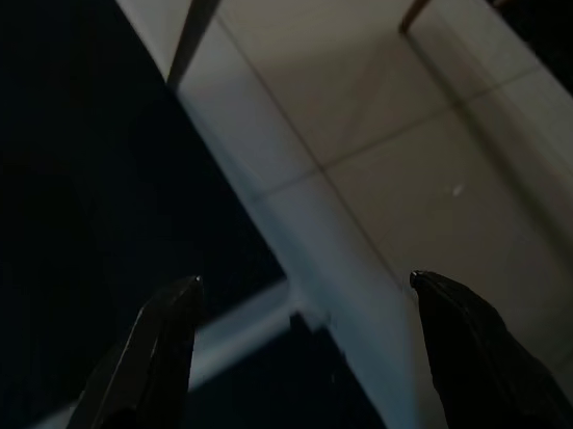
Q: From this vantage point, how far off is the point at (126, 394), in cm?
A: Estimated at 6.6 cm.
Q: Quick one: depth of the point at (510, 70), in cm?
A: I'd estimate 94.6 cm.
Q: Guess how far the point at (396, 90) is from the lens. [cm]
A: Its depth is about 84.6 cm.
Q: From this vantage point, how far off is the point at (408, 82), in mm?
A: Approximately 862 mm.
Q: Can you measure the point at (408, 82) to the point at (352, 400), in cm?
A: My estimate is 62.2 cm.
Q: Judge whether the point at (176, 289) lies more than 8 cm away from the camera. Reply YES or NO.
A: YES.
